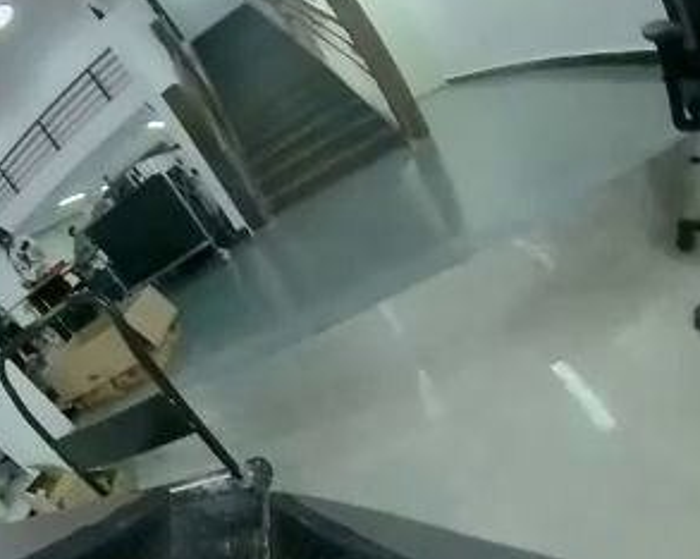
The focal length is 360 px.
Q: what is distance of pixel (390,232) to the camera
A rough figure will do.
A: Maybe 62 in.
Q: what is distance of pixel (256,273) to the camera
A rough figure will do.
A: Maybe 76 in.
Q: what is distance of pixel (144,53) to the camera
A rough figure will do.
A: Maybe 104 in.
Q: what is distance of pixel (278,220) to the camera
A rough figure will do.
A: Maybe 108 in.
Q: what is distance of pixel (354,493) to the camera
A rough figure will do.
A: Maybe 36 in.
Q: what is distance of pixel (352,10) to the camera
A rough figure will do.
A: Maybe 92 in.
